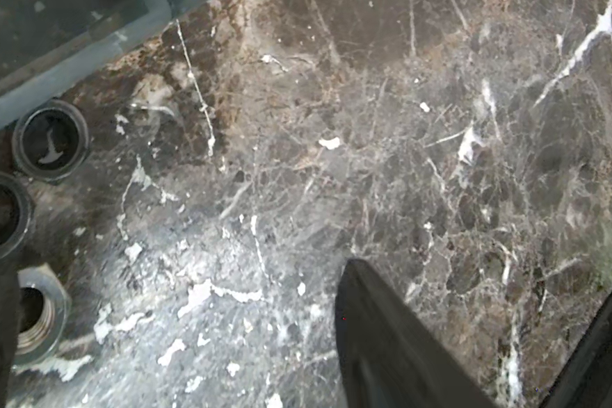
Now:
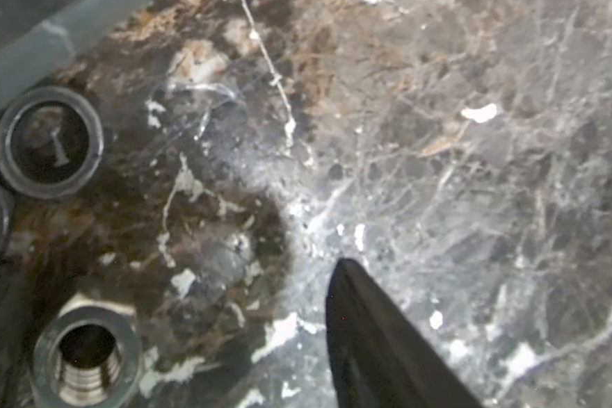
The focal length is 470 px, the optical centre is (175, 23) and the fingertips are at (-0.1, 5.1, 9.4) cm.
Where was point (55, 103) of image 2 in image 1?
[54, 110]
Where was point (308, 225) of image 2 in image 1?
[220, 214]
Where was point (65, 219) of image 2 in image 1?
[50, 199]
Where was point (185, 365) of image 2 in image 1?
[130, 318]
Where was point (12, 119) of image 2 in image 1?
[26, 119]
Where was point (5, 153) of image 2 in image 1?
[18, 144]
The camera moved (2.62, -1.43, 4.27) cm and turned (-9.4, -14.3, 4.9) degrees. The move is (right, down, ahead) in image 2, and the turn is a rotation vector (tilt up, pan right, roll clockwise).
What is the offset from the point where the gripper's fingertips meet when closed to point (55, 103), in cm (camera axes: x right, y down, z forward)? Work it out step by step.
In image 1: (54, 110)
Lens distortion: small
With the camera's turn undone = (54, 110) rotated by (9.4, 14.3, -4.9) degrees = (179, 35)
Shift in x = 179 - 55 = 124 px
Pixels from centre = 179 - 175 = 4 px
Depth = (focal length · move right - pixels from centre · move ahead) / shift = (470 · 2.62 - 4 · 4.27) / 124 = (1231.4 - 17.08) / 124 = 1214.32 / 124 = 9.8 cm
Right of the camera = (x - centre x) · depth / focal length = (55 - 175) · 9.8 / 470 = -2.5 cm
Down from the camera = (y - centre y) · depth / focal length = (103 - 23) · 9.8 / 470 = 1.7 cm
Offset = (right, down, depth) - fingertips = (-2.5, 1.7, 9.8) - (-0.1, 5.1, 9.4) = (-2.4, -3.4, 0.4) cm
If I closed now, would that point be between the fingertips? no
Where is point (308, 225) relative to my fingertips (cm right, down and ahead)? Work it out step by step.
In image 1: (220, 214)
Lens distortion: small
With the camera's turn undone = (220, 214) rotated by (9.4, 14.3, -4.9) degrees = (352, 128)
Shift in y = 128 - 225 = -97 px
Pixels from centre = 128 - 23 = 105 px
Depth = (focal length · move down - pixels from centre · move ahead) / shift = (470 · (-1.43) - 105 · 4.27) / (-97) = (-672.1 - 448.35) / (-97) = -1120.45 / (-97) = 11.6 cm
Right of the camera ≈ 3.3 cm
Down from the camera ≈ 4.6 cm
Offset = (right, down, depth) - fingertips = (3.3, 4.6, 11.6) - (-0.1, 5.1, 9.4) = (3.4, -0.5, 2.2) cm
If I closed now, would that point be between the fingertips? no
